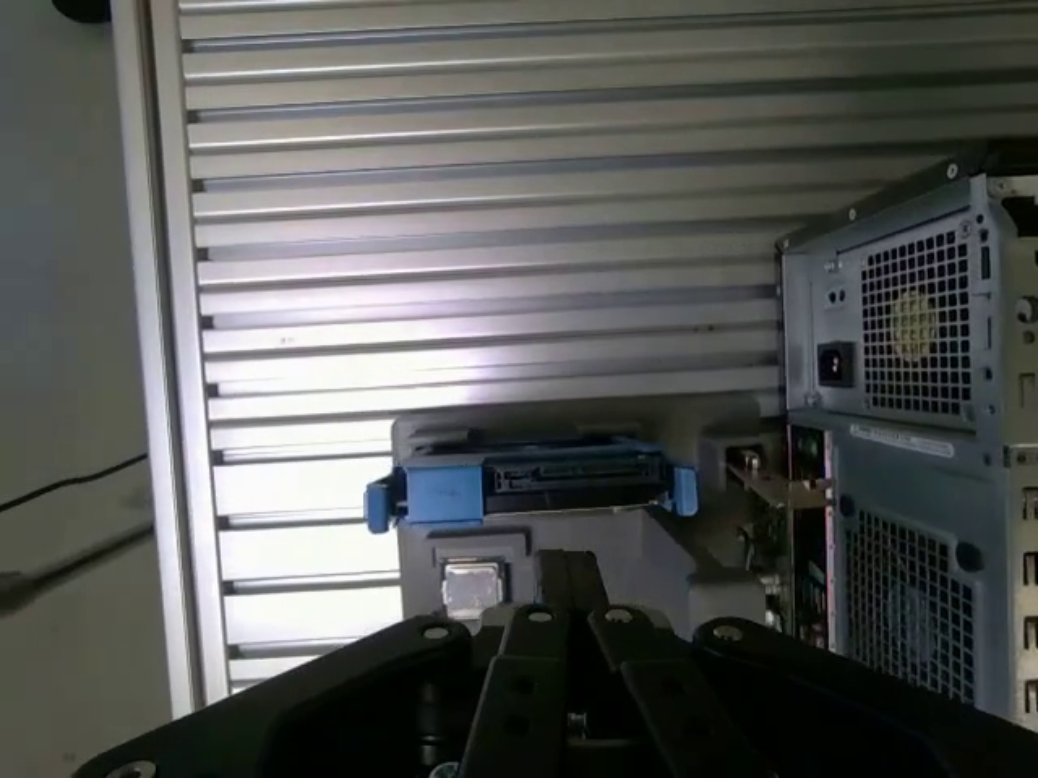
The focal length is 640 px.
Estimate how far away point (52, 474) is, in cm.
116.2
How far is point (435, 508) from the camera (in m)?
0.22
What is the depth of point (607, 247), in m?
0.38
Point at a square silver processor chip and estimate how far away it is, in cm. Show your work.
Location: (474, 582)
Opposite edges: (441, 589), (503, 589)
Size in pixels = 503 - 441 = 62 px
Physical size: about 3.5 cm
Distance = focal length * physical size / size in pixels = 640 * 3.5 / 62 = 36.1 cm
